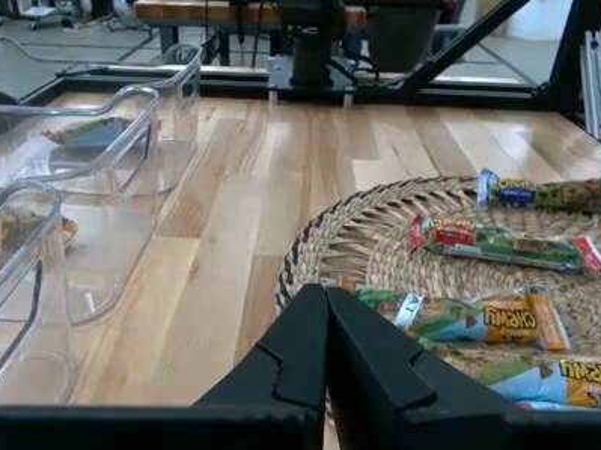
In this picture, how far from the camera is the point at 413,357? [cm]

7.1 cm.

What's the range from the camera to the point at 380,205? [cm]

42.5 cm.

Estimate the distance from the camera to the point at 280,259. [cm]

37.1 cm.

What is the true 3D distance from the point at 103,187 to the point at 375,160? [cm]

32.7 cm.

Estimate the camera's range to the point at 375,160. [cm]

54.4 cm.

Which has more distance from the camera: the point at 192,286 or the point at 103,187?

The point at 192,286.

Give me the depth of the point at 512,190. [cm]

44.9 cm.

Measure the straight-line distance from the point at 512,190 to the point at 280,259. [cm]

23.0 cm.

